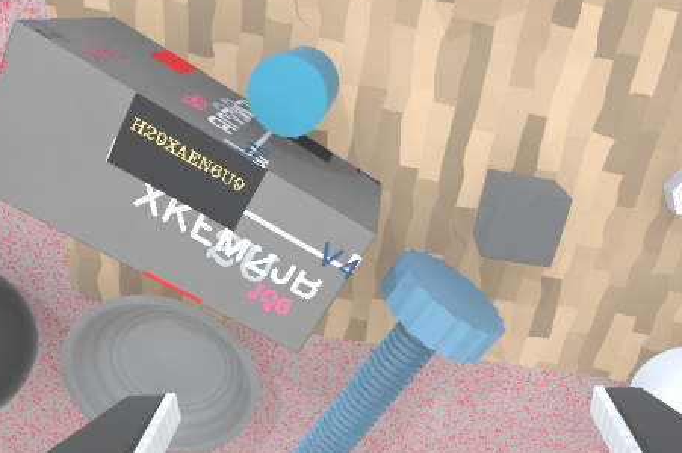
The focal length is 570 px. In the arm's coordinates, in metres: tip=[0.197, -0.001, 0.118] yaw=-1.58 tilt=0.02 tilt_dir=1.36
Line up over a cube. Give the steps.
Cube: at (520, 218)
Spot straight below the gripper: (391, 186)
Offset right in the image: about 0.045 m
Offset up in the image: about -0.005 m
Image right, in the arm's axes = (cos(yaw), sin(yaw)) = (cos(-1.58), sin(-1.58)) = (-0.009, -1.000)
Image up, in the arm's axes = (-sin(yaw), cos(yaw)) = (1.000, -0.009)
Move = offset right * image right + offset up * image up = 0.045 * (-0.009, -1.000) + (-0.005) * (1.000, -0.009) = (-0.005, -0.045) m
Target = tip + move = (0.197, -0.001) + (-0.005, -0.045) = (0.192, -0.046) m
Length of the move = sqrt((-0.005)^2 + (-0.045)^2) = 0.045 m
Lined up already (within 0.02 m)? 0.045 >= 0.02, so no
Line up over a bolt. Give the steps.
Bolt: at (428, 316)
Spot straight below the gripper: (391, 186)
Offset right in the image: about 0.012 m
Offset up in the image: about -0.033 m
Image right, in the arm's axes = (cos(yaw), sin(yaw)) = (cos(-1.58), sin(-1.58)) = (-0.009, -1.000)
Image up, in the arm's axes = (-sin(yaw), cos(yaw)) = (1.000, -0.009)
Move = offset right * image right + offset up * image up = 0.012 * (-0.009, -1.000) + (-0.033) * (1.000, -0.009) = (-0.033, -0.012) m
Target = tip + move = (0.197, -0.001) + (-0.033, -0.012) = (0.164, -0.013) m
Length of the move = sqrt((-0.033)^2 + (-0.012)^2) = 0.035 m
Lined up already (within 0.02 m)? 0.035 >= 0.02, so no
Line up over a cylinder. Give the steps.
Cylinder: at (292, 91)
Spot straight below the gripper: (391, 186)
Offset right in the image: about -0.028 m
Offset up in the image: about 0.040 m
Image right, in the arm's axes = (cos(yaw), sin(yaw)) = (cos(-1.58), sin(-1.58)) = (-0.009, -1.000)
Image up, in the arm's axes = (-sin(yaw), cos(yaw)) = (1.000, -0.009)
Move = offset right * image right + offset up * image up = -0.028 * (-0.009, -1.000) + 0.040 * (1.000, -0.009) = (0.040, 0.028) m
Target = tip + move = (0.197, -0.001) + (0.040, 0.028) = (0.237, 0.027) m
Length of the move = sqrt(0.040^2 + 0.028^2) = 0.049 m
Lined up already (within 0.02 m)? 0.049 >= 0.02, so no
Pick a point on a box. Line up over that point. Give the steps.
Box: at (171, 175)
Spot straight below the gripper: (391, 186)
Offset right in the image: about -0.061 m
Offset up in the image: about 0.019 m
Image right, in the arm's axes = (cos(yaw), sin(yaw)) = (cos(-1.58), sin(-1.58)) = (-0.009, -1.000)
Image up, in the arm's axes = (-sin(yaw), cos(yaw)) = (1.000, -0.009)
Move = offset right * image right + offset up * image up = -0.061 * (-0.009, -1.000) + 0.019 * (1.000, -0.009) = (0.020, 0.061) m
Target = tip + move = (0.197, -0.001) + (0.020, 0.061) = (0.217, 0.060) m
Length of the move = sqrt(0.020^2 + 0.061^2) = 0.064 m
Lined up already (within 0.02 m)? 0.064 >= 0.02, so no
